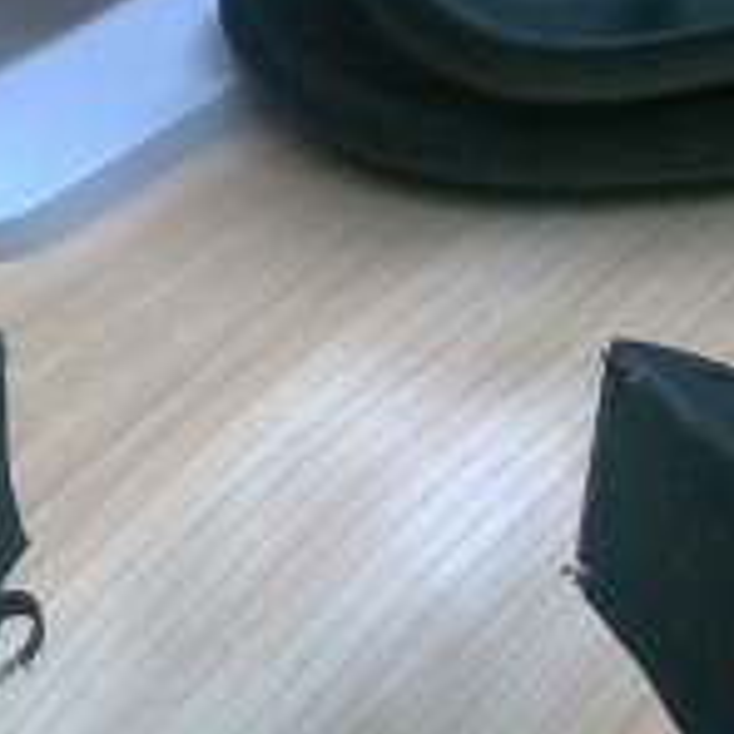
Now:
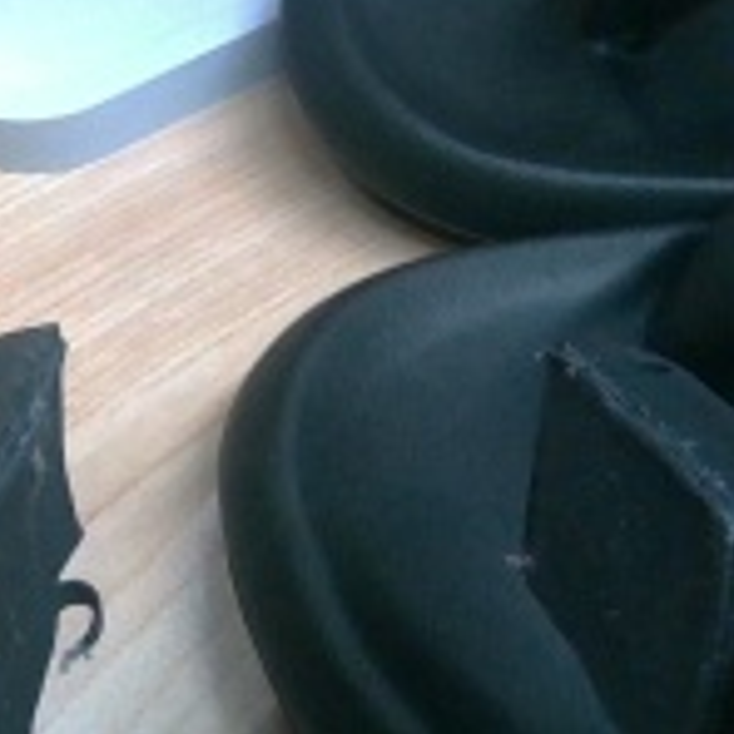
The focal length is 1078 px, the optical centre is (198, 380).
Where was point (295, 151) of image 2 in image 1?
[198, 218]
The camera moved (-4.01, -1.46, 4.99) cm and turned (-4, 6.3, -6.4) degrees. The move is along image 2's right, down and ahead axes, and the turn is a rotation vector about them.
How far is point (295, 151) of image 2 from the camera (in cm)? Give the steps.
Match in image 1: (198, 218)
Lens distortion: small
With the camera's turn undone = (198, 218) rotated by (4, -6.3, 6.4) degrees = (101, 133)
Shift in x = 101 - 295 = -194 px
Pixels from centre = 101 - 198 = -97 px
Depth = (focal length * move right - pixels from centre * move ahead) / shift = (1078 * (-4.01) - (-97) * 4.99) / (-194) = (-4322.78 - (-484.03)) / (-194) = -3838.75 / (-194) = 19.8 cm
